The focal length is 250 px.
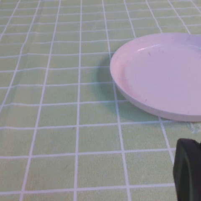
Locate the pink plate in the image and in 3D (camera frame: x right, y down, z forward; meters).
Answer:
(176, 75), at (0.106, -0.035, 0.358)

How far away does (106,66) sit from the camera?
1.268ft

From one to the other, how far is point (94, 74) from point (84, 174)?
0.168 metres

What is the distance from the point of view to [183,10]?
539 millimetres

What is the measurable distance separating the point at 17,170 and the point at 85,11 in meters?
0.397

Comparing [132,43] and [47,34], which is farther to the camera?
[47,34]

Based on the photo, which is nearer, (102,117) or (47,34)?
(102,117)

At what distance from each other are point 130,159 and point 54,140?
0.087 m

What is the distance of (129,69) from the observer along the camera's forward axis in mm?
374

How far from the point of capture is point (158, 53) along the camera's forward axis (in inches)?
15.85

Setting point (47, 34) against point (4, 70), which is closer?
point (4, 70)

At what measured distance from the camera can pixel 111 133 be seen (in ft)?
0.935

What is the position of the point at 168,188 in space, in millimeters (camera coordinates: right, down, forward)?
(62, 81, 233)

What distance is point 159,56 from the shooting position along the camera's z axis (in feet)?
1.300

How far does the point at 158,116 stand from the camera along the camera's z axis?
0.294m

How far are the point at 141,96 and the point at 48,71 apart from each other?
0.486 feet

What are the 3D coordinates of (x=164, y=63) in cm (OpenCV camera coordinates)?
(9.6, -5.5, 38.1)

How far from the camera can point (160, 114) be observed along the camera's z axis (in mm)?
291
